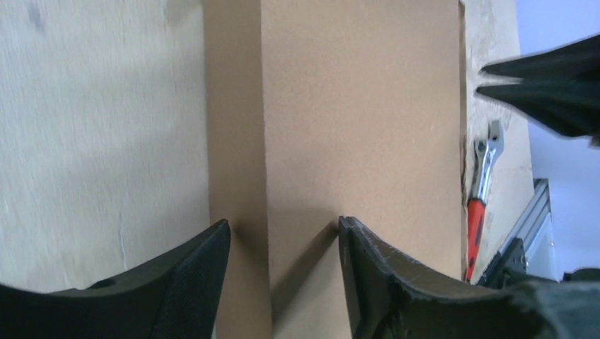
- How far is the wrench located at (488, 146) laterally from where the fingertips are? Tell me briefly.
- Approximately 9.8 inches right.
- State the lateral offset of the cardboard located at (334, 73) with respect to the gripper tips. Tell me briefly.
- Approximately 0.9 inches right.
- find the forward offset of the wrench from the fingertips along the gripper's pointing direction
Tell me briefly.
- Looks like 8.1 inches.
- After going 4 inches forward, am I still short of the cardboard located at (334, 73)? True or false?
- false
